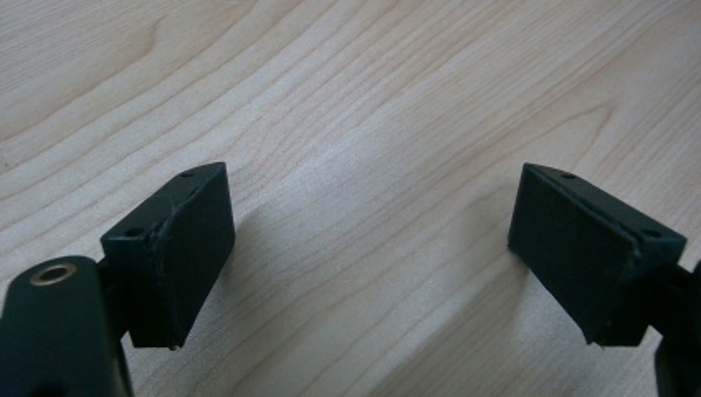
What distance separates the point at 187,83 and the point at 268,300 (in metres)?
0.080

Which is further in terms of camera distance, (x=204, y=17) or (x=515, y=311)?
(x=204, y=17)

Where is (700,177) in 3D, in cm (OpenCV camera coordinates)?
(11.1, -0.6, 11.3)

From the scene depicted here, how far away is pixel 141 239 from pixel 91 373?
0.023 m

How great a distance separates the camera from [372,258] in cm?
10.2

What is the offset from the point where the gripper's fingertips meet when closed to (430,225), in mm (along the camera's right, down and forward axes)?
(13, 2, -7)

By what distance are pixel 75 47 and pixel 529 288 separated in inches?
6.80

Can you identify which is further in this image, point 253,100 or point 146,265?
point 253,100

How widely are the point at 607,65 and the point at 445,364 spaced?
4.73 inches

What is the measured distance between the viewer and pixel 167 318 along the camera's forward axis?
6.8 centimetres

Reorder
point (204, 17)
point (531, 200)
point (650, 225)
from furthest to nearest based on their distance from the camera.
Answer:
point (204, 17), point (531, 200), point (650, 225)

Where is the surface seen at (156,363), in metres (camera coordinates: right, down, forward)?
(-0.050, 0.043, 0.092)

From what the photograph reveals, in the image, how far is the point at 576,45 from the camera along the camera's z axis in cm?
13.2

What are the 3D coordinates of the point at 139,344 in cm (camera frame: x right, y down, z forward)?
(-4.0, 2.8, 6.8)

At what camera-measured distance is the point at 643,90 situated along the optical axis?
0.125m

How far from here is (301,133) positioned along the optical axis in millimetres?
117

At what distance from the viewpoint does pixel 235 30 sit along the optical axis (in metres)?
0.133

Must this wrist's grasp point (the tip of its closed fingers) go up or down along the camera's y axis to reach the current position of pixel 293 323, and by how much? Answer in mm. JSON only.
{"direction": "down", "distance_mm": 27}

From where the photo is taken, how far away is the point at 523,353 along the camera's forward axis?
0.094 metres

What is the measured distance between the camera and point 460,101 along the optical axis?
4.81 inches

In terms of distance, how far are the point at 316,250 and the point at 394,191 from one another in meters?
0.030

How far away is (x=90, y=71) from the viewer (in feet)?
0.410

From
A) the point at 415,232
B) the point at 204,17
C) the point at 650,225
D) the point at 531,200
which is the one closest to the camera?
the point at 650,225

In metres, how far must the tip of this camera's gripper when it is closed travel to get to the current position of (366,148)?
0.023

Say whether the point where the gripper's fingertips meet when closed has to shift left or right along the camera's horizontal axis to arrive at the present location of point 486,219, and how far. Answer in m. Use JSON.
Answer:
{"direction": "right", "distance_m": 0.031}

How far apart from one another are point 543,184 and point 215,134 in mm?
95

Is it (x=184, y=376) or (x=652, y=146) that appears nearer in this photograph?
(x=184, y=376)
